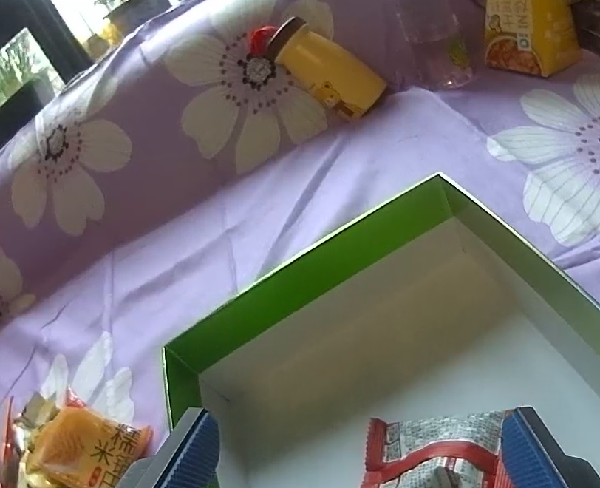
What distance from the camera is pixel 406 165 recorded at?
0.41 meters

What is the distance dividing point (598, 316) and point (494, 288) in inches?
4.50

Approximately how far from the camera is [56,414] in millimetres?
321

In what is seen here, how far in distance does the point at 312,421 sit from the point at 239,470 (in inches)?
2.22

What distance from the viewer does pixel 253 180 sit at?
526mm

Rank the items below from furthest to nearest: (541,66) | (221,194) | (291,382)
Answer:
(221,194) → (541,66) → (291,382)

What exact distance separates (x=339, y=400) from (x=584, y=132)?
315 millimetres

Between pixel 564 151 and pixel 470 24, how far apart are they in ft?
0.75

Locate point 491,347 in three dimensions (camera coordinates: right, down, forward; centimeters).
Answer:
(11.2, 6.0, 24.5)

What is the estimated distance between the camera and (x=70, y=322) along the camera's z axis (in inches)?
20.06

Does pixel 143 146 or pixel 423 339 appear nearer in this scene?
pixel 423 339

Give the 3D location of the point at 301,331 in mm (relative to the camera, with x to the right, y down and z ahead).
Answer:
(1, 58, 298)

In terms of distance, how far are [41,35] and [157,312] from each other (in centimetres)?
105.4

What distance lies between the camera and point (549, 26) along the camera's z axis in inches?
15.80

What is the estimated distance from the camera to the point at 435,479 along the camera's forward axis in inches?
7.06

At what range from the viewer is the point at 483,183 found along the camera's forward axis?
13.64 inches

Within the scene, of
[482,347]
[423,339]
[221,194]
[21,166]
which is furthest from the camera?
[21,166]

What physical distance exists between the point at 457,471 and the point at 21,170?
0.69 m

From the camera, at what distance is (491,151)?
0.37 metres

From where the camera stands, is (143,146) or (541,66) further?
(143,146)

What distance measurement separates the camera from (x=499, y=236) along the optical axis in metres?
0.23

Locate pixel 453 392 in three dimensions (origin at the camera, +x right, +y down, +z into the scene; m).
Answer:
(0.086, 0.084, 0.237)

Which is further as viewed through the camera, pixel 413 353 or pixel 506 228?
pixel 413 353
